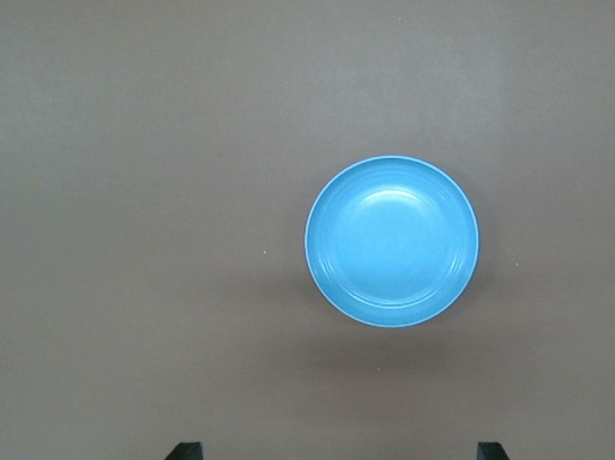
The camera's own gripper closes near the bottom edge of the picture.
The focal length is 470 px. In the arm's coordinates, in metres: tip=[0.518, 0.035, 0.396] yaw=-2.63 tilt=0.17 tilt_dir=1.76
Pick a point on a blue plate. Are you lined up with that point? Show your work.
Blue plate: pixel (392, 232)
Going straight down, the gripper lands at: (379, 247)
Gap right in the picture ≈ 0.015 m
Gap up in the picture ≈ 0.017 m
Picture right, in the arm's axes = (cos(yaw), sin(yaw)) = (cos(-2.63), sin(-2.63)) = (-0.872, -0.490)
Picture up, in the arm's axes = (-sin(yaw), cos(yaw)) = (0.490, -0.872)
Move = gap right × picture right + gap up × picture up = 0.015 × (-0.872, -0.490) + 0.017 × (0.490, -0.872) = (-0.005, -0.022) m
Target = tip + move = (0.518, 0.035) + (-0.005, -0.022) = (0.513, 0.013) m
Distance to move = √((-0.005)² + (-0.022)²) = 0.023 m
Lined up (within 0.02 m)? 0.023 ≥ 0.02, so no
